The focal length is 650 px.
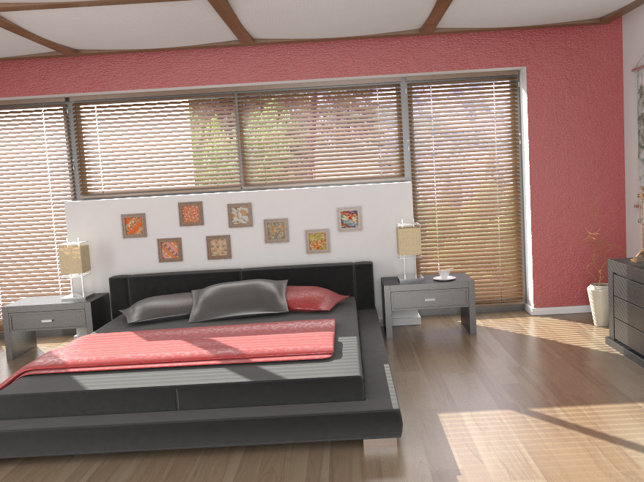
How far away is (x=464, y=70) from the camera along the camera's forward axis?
5370 millimetres

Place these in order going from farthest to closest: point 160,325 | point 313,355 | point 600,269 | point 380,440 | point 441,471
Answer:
point 600,269 > point 160,325 > point 313,355 > point 380,440 > point 441,471

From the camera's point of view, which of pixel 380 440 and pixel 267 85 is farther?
pixel 267 85

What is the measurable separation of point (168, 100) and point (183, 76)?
1.15ft

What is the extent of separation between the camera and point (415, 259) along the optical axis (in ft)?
17.1

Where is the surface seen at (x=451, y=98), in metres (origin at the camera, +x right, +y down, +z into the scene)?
(1.12, -1.23, 5.55)

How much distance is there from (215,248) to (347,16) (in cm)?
224

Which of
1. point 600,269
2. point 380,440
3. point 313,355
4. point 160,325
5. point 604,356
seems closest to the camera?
point 380,440

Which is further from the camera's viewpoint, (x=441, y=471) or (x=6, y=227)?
(x=6, y=227)

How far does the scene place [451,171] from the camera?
18.4ft

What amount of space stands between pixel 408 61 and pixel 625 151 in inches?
77.2

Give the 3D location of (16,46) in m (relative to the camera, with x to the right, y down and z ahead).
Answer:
(-2.21, -1.41, 4.74)

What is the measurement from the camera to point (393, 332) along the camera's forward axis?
525 cm

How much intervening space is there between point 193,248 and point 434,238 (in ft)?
6.78

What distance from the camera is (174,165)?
226 inches

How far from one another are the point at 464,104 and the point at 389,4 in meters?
1.73

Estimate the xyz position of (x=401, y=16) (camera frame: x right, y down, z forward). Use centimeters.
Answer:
(54, -153, 439)

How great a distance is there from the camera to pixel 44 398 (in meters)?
3.25

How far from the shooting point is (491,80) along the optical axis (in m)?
5.52

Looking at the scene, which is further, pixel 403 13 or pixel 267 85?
pixel 267 85

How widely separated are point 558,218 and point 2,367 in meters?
4.57

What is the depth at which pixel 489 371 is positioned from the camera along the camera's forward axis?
411 centimetres

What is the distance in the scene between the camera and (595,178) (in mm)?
5398
